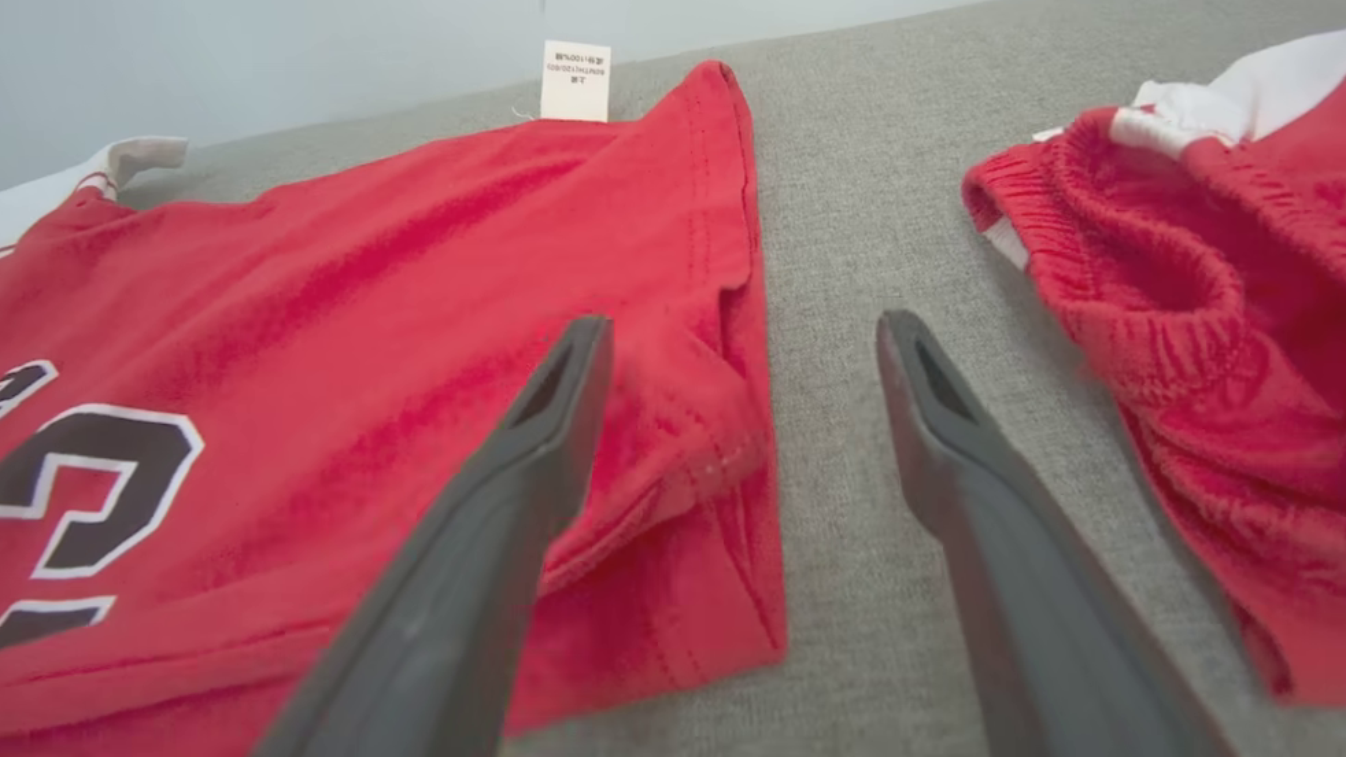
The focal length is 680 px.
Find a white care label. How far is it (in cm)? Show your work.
Pixel: (576, 63)
Edge pixels: (541, 79), (608, 83)
Apparent size = sqrt((608 - 541)**2 + (83 - 79)**2) = 67 px
Actual size ~ 2.5 cm
Depth = focal length * actual size / apparent size = 680 * 2.5 / 67 = 25.4 cm
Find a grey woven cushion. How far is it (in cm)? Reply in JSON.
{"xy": [886, 102], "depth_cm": 24.6}
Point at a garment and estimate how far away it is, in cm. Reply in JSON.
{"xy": [1324, 242], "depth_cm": 10.8}
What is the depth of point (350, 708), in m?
0.055
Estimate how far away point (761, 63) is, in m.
0.282
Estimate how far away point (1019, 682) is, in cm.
6.3
